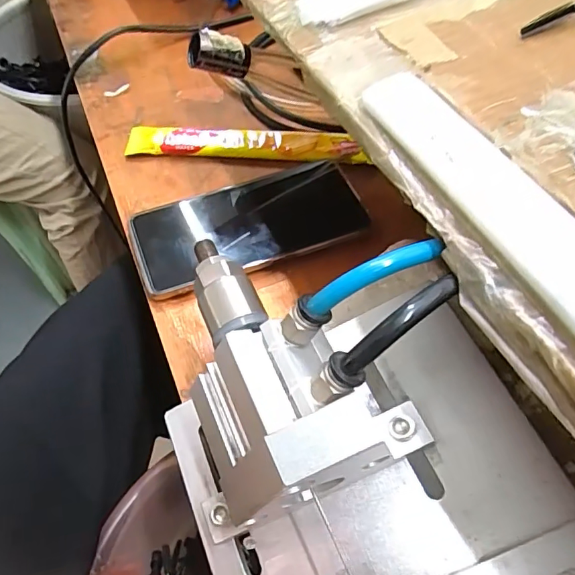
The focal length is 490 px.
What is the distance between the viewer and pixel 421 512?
8.29 inches

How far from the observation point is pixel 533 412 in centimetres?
23.0

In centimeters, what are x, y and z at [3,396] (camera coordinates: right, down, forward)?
(-23.8, 9.2, 37.9)

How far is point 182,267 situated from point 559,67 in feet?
0.737

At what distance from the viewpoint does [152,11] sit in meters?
0.577

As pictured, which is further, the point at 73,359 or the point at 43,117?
the point at 43,117

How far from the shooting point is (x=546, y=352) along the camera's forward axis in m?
0.155

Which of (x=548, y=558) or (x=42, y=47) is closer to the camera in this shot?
(x=548, y=558)

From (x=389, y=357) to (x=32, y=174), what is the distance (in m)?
0.688

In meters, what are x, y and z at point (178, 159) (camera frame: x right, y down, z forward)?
(-0.092, -0.103, 0.400)

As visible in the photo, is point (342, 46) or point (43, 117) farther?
point (43, 117)

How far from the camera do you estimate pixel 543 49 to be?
9.69 inches

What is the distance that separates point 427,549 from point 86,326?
0.325 m

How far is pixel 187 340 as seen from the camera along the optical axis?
307mm

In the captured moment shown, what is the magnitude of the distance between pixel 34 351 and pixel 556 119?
394 millimetres

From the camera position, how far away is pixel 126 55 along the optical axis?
18.68 inches

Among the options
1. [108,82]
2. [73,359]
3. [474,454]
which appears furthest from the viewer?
[108,82]

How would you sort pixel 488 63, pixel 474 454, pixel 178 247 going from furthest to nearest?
pixel 178 247 → pixel 488 63 → pixel 474 454

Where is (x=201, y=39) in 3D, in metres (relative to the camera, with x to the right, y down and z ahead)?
(-0.055, -0.149, 0.304)

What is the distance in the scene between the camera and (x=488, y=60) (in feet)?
0.794

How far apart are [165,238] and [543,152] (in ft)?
0.753

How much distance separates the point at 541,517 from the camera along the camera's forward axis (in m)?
0.199

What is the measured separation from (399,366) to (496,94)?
12.7 centimetres
